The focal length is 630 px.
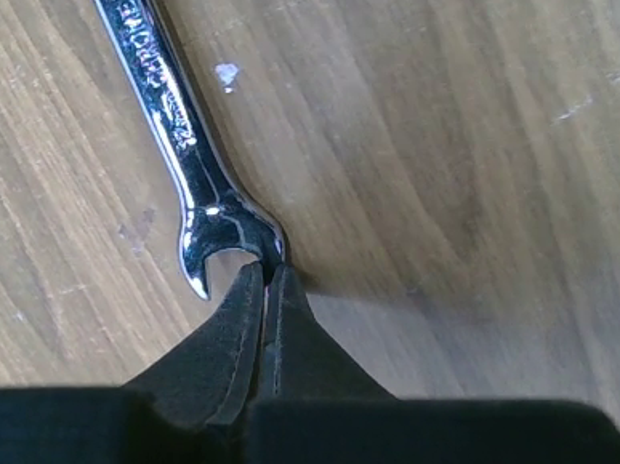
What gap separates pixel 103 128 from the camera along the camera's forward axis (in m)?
0.15

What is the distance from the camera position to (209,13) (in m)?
0.13

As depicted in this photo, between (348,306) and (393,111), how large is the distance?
0.05 meters

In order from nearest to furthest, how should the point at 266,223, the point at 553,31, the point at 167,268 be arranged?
the point at 553,31 < the point at 266,223 < the point at 167,268

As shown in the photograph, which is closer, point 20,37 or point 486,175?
point 486,175

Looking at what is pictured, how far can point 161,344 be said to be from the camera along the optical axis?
18.1cm

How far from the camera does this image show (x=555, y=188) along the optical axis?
0.12 m

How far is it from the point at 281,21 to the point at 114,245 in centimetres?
8.0

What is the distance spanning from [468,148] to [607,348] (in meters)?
0.05

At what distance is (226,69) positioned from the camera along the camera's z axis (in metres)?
0.14

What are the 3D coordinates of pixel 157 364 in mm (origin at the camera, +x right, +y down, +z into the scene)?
(-22, 19, 89)

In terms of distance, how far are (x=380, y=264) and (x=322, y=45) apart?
50 millimetres

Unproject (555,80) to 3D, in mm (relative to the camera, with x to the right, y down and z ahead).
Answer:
(45, -28, 113)

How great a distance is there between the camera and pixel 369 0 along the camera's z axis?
119 millimetres

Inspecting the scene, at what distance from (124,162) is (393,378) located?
0.282 feet

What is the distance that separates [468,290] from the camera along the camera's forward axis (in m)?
0.14

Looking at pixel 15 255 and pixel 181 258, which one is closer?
pixel 181 258

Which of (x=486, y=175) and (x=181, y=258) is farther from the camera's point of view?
(x=181, y=258)

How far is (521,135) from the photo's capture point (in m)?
0.12

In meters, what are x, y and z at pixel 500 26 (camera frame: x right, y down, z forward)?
(0.035, -0.037, 0.113)

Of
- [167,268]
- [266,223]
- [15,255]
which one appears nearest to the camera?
[266,223]

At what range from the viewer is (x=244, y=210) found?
0.475 ft

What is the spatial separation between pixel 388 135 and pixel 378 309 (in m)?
0.04
